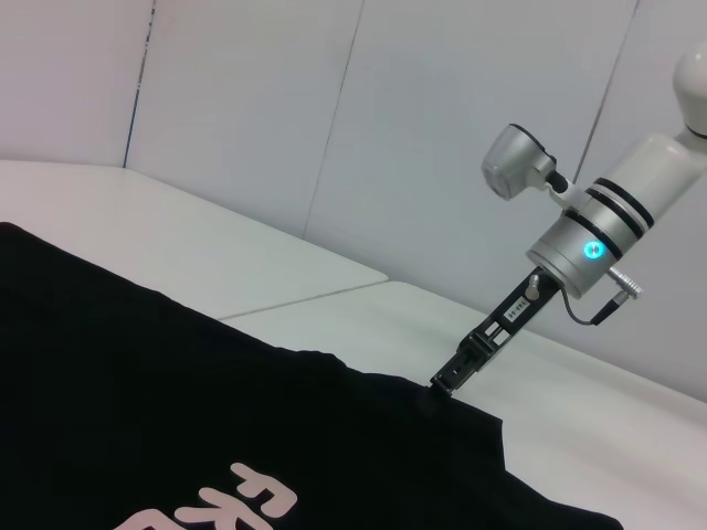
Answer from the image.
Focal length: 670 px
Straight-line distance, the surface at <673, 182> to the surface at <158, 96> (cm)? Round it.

83

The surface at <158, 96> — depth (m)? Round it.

1.09

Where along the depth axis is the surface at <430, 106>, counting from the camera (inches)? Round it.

36

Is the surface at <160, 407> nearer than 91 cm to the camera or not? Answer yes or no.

Yes

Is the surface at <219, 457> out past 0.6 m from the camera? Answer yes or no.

No

